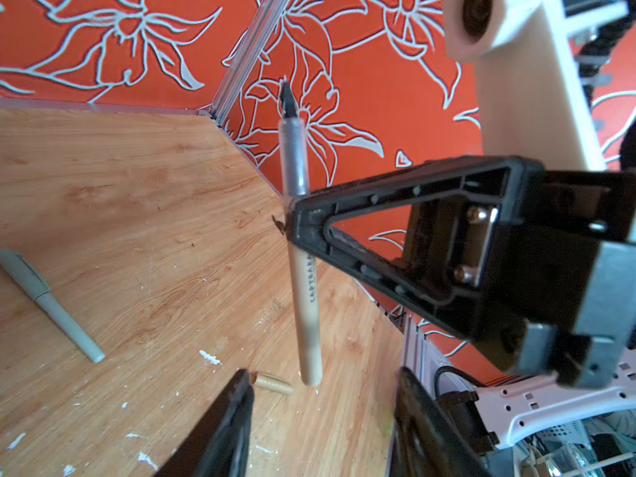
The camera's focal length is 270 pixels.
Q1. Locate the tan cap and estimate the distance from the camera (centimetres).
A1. (272,382), 36.2 cm

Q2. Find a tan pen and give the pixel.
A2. (306,289)

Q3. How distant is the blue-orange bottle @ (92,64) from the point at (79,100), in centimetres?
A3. I can't find the blue-orange bottle in this picture.

